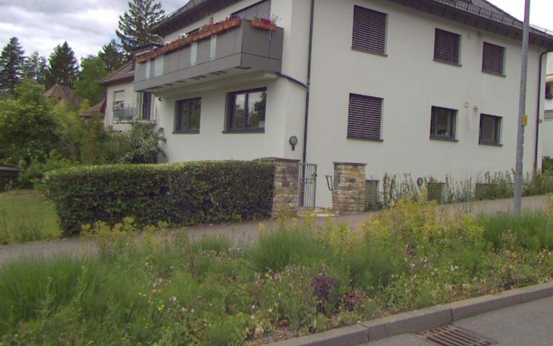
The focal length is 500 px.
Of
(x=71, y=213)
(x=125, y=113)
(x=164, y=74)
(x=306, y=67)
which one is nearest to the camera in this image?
(x=71, y=213)

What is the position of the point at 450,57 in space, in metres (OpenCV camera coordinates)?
(6.63, -4.25, 18.90)

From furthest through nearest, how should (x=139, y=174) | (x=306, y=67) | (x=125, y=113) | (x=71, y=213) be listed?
(x=125, y=113)
(x=306, y=67)
(x=139, y=174)
(x=71, y=213)

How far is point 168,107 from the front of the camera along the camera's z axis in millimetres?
22439

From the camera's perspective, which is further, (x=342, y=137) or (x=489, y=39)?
(x=489, y=39)

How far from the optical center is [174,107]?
2209 centimetres

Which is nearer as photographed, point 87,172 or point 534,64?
point 87,172

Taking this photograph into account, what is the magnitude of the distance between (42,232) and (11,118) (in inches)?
596

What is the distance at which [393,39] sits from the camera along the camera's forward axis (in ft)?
55.8

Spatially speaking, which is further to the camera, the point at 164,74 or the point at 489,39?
the point at 489,39

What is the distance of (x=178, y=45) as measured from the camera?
1785cm

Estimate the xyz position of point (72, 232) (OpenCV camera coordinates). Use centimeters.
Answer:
(-354, 98, 867)

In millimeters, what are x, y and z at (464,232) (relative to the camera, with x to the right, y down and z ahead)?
(2309, 701, 6192)

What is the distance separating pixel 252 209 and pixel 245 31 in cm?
594

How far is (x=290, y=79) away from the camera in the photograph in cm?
1480

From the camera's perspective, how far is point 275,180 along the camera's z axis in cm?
1070

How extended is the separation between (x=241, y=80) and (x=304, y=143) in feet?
11.0

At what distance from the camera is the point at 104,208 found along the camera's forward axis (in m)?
9.02

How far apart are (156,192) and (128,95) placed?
1027 inches

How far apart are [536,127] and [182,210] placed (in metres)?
18.5

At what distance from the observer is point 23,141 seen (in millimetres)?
22025

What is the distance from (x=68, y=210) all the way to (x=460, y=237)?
20.8ft

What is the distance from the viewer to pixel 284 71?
571 inches
